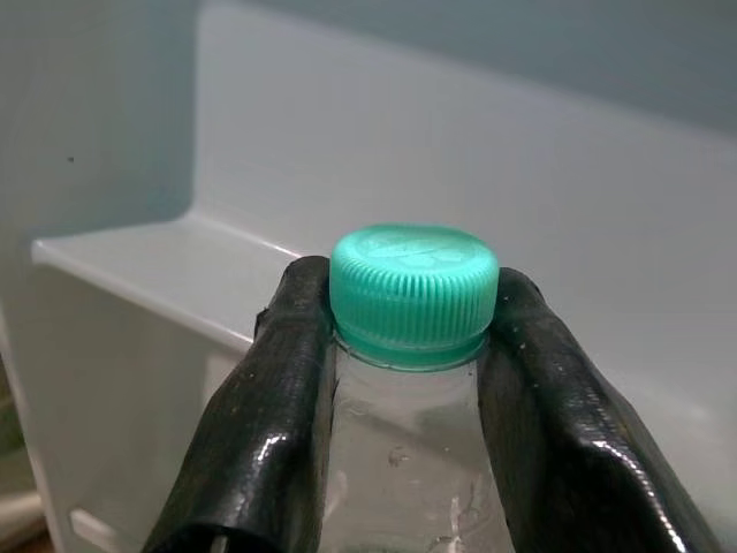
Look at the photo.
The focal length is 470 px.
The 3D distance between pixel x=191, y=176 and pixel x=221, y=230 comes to thirty millimetres.
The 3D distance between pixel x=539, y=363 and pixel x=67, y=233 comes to two hundred eighteen millimetres.
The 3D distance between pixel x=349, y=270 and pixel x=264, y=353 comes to twenty millimetres.
